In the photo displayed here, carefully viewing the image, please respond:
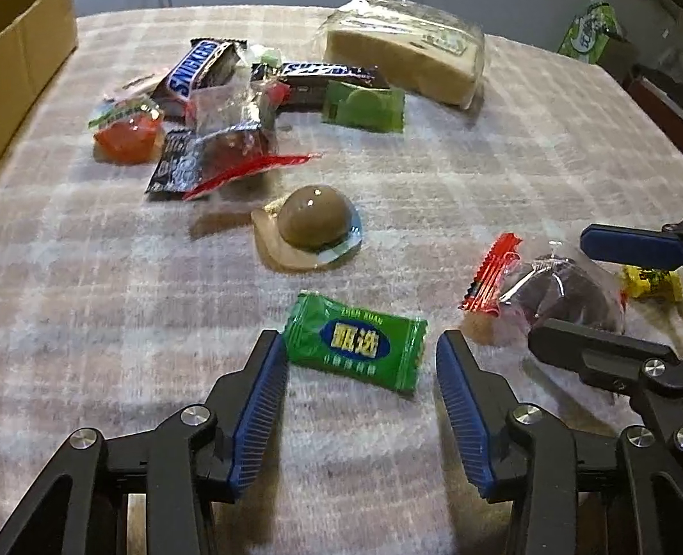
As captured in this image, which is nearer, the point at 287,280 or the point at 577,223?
the point at 287,280

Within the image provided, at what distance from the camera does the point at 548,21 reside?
698 millimetres

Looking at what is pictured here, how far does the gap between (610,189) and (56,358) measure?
323 mm

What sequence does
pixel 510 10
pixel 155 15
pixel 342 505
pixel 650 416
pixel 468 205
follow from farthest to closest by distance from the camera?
pixel 510 10 → pixel 155 15 → pixel 468 205 → pixel 342 505 → pixel 650 416

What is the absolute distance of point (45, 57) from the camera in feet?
0.565

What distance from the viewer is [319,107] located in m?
0.212

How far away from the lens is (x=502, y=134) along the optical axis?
0.235m

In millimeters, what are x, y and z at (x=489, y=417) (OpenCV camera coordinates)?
(32, 32, 80)

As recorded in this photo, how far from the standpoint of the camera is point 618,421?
131mm

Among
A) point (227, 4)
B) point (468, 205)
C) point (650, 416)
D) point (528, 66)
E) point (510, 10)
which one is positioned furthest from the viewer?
point (510, 10)

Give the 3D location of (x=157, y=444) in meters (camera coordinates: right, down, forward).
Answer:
(-0.038, 0.035, 0.070)

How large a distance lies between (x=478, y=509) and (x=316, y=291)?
0.315ft

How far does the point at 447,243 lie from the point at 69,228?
0.165 meters

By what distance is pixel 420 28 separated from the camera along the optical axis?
23.4 centimetres

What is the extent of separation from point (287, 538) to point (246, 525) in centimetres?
1.2

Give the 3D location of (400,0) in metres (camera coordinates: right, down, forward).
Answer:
(0.044, -0.213, 0.248)

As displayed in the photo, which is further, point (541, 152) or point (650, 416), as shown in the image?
point (541, 152)

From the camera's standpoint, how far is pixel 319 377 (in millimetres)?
126

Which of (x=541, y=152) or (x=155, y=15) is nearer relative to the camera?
(x=541, y=152)

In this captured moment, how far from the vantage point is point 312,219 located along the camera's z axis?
14.8 centimetres

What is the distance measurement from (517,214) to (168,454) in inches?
7.40

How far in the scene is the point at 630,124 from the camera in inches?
12.27

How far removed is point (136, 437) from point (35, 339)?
73 mm
